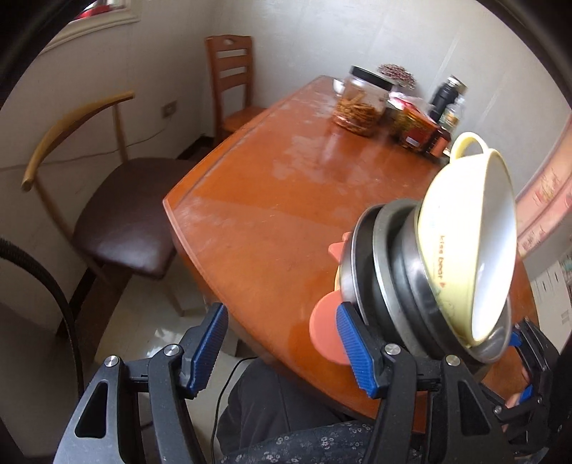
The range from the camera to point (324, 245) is 19.7cm.
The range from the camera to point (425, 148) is 45.6cm.
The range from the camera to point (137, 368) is 6.6cm.
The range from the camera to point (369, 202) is 25.3cm.
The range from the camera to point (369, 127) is 38.8cm.
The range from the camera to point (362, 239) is 12.2cm.
